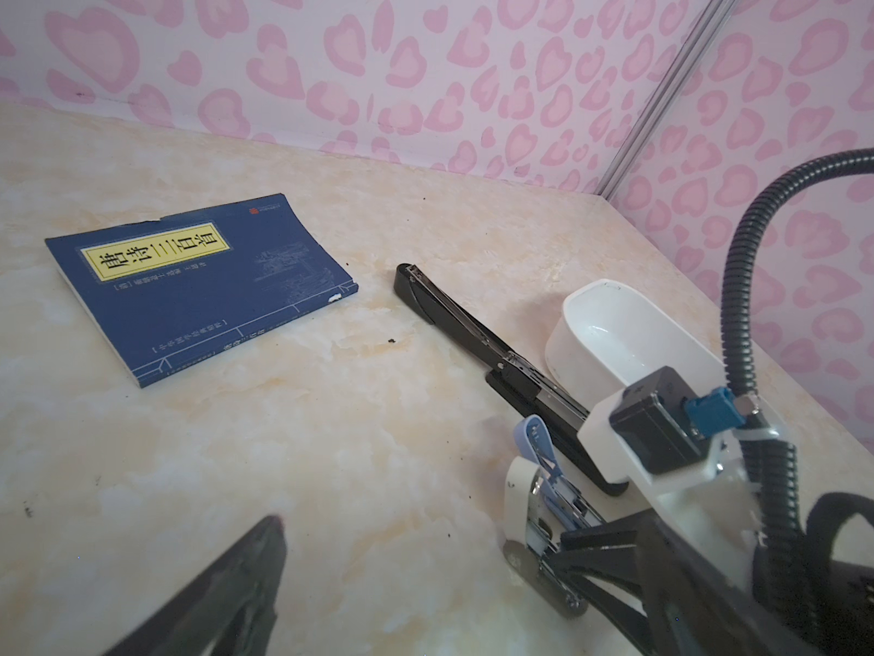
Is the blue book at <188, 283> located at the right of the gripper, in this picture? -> No
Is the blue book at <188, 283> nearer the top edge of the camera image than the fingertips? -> Yes
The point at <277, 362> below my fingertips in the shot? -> No
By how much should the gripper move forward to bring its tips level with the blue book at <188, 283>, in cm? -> ~21.7 centimeters
